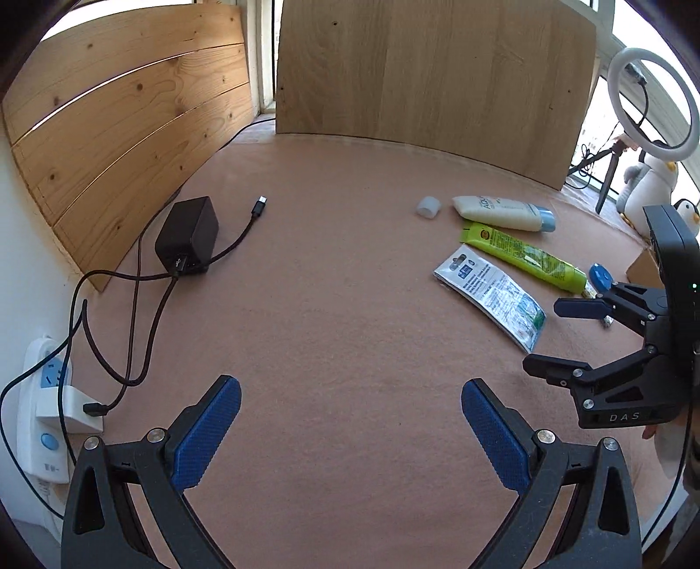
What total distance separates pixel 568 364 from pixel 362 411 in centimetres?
14.8

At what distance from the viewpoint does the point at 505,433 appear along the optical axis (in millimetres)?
68

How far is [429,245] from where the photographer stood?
0.27 metres

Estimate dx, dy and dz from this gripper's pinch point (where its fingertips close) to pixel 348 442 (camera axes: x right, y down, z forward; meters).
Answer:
(-0.001, 0.059, 0.026)

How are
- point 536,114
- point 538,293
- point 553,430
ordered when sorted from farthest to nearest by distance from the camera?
point 536,114 → point 538,293 → point 553,430

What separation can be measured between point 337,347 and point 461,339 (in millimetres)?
101

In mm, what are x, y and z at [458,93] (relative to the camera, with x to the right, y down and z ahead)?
(188, -354, 339)

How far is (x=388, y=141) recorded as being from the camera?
0.43 meters

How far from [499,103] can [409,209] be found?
1.038 ft

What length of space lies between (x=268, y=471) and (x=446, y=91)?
0.55 m

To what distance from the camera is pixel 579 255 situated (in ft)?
0.95

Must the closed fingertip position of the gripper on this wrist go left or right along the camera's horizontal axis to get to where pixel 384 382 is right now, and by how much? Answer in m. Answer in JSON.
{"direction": "right", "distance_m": 0.025}

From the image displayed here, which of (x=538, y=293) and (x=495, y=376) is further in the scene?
(x=538, y=293)

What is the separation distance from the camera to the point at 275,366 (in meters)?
0.18

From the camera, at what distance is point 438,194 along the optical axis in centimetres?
32.6

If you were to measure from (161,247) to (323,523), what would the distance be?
9.65 inches

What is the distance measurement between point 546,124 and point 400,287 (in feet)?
1.56

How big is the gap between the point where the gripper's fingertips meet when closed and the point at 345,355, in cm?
6.3

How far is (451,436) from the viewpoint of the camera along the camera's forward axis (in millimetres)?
160

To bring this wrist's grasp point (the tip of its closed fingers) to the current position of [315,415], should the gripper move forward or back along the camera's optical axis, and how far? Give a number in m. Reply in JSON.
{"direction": "forward", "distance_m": 0.035}

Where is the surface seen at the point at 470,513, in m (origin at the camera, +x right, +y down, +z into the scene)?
(0.082, 0.148, 0.125)

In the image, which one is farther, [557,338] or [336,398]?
[557,338]

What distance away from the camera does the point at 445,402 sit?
174mm

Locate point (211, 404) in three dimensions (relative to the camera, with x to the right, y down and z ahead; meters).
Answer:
(-0.049, 0.038, 0.081)

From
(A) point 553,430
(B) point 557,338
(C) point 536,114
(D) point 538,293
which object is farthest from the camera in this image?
(C) point 536,114

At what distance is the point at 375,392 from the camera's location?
0.582 feet
